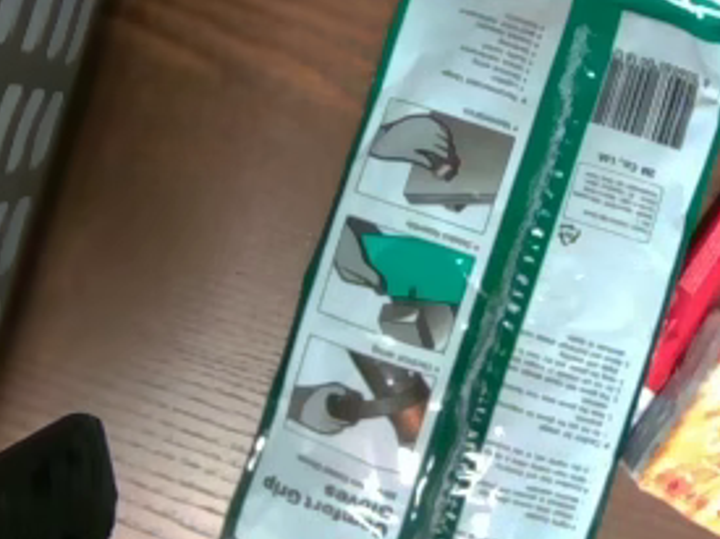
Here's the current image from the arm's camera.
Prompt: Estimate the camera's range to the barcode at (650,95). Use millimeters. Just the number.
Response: 328

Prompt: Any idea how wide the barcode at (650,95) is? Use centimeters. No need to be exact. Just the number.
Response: 3

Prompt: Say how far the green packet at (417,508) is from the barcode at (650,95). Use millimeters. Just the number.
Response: 180

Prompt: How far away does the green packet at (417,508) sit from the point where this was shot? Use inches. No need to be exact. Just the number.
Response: 13

